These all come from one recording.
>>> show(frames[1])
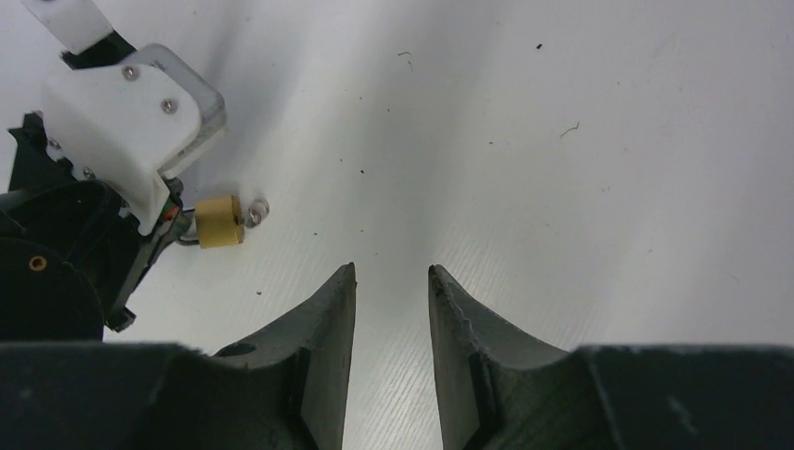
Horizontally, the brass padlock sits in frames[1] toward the left.
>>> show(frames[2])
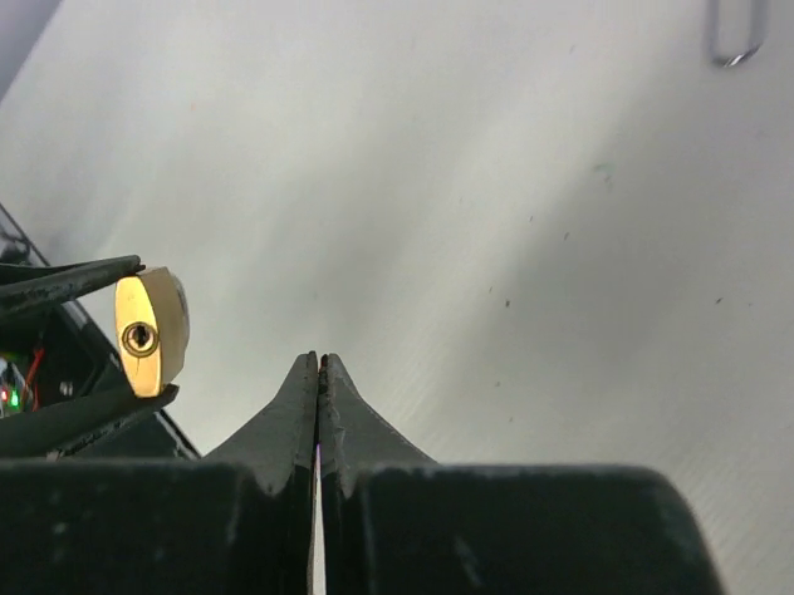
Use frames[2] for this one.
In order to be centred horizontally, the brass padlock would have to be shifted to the right.
